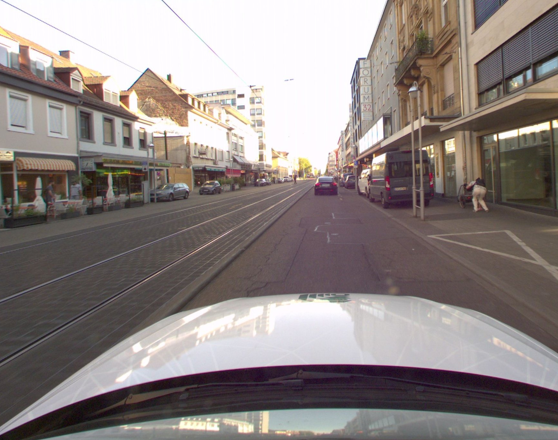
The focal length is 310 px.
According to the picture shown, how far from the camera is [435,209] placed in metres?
11.4

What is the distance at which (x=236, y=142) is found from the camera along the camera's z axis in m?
60.8

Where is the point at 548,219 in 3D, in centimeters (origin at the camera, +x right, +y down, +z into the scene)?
(744, 2, 776)

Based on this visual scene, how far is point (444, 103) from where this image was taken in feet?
49.8

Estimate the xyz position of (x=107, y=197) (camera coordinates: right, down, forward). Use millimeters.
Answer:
(-10289, -1522, 20589)

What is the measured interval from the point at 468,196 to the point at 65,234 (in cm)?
1342

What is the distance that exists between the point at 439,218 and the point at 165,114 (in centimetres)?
3790

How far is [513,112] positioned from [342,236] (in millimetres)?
6650

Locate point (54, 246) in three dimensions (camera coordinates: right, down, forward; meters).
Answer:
(-5.26, 0.53, 8.39)

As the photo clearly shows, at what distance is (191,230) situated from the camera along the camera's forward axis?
934 cm

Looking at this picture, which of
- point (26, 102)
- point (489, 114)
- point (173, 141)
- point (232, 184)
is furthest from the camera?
point (232, 184)

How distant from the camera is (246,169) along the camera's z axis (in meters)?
63.2

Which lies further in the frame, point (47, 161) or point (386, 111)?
point (386, 111)

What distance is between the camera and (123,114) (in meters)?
26.7

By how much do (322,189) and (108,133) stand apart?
1736 centimetres

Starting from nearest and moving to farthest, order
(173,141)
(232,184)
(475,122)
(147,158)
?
(475,122), (147,158), (173,141), (232,184)

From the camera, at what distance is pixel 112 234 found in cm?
955

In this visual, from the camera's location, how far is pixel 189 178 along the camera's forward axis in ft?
129

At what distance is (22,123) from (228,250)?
754 inches

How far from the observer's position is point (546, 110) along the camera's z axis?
25.4ft

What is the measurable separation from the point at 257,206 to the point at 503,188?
35.7ft

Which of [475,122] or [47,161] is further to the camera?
[47,161]

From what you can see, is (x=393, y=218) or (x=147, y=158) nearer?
(x=393, y=218)
